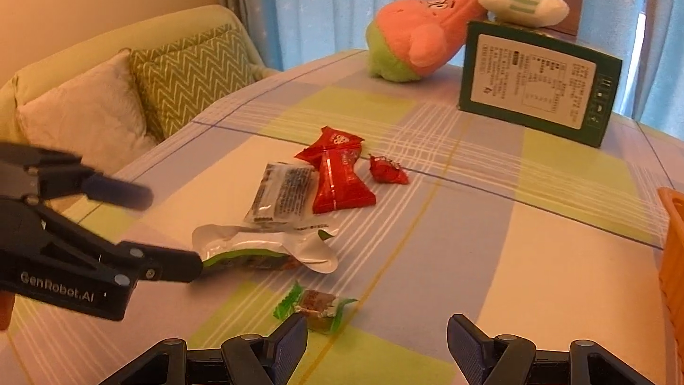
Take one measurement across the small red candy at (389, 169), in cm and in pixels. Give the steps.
Physical span ≈ 3.1 cm
Opposite edges: (369, 169), (404, 170)
Apparent span = sqrt((404 - 369)^2 + (170 - 169)^2) = 35 px
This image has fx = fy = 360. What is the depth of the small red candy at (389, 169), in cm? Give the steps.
Distance from the camera = focal length * physical span / apparent span = 360 * 3.1 / 35 = 31.9 cm
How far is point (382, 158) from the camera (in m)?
0.309
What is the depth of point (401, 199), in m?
0.297
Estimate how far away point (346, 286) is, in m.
0.227
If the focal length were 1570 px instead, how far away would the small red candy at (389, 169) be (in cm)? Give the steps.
Distance from the camera = focal length * physical span / apparent span = 1570 * 3.1 / 35 = 139.1 cm
